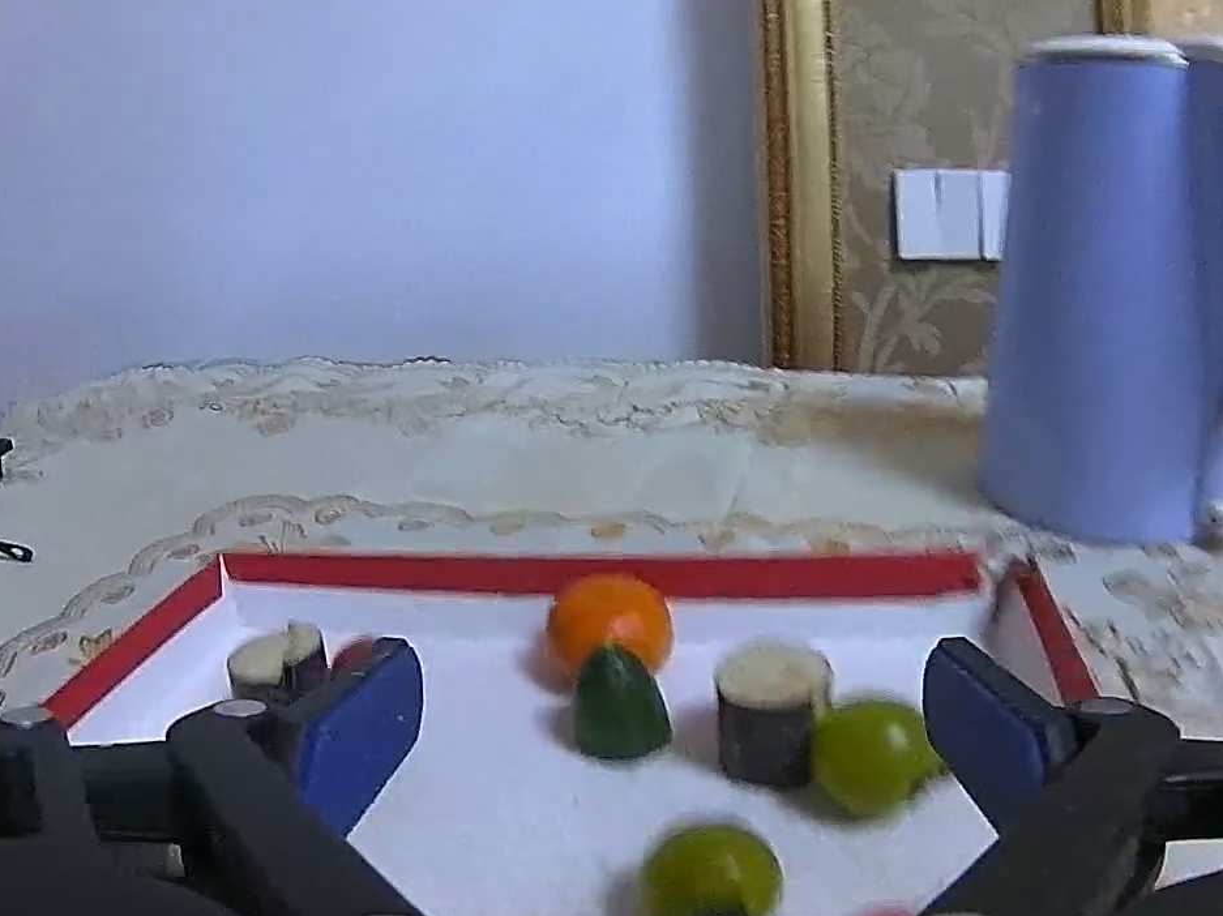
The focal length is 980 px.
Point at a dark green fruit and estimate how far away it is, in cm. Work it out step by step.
Position in the image: (623, 720)
Edge pixels: (573, 702), (663, 702)
Size in pixels = 663 - 573 = 90 px
Real size: about 2.8 cm
Depth = focal length * real size / size in pixels = 980 * 2.8 / 90 = 30.5 cm
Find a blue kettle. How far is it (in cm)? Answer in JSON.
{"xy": [1138, 355], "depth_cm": 40.2}
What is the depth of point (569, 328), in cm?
109.5
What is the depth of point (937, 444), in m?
0.569
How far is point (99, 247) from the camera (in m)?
1.092
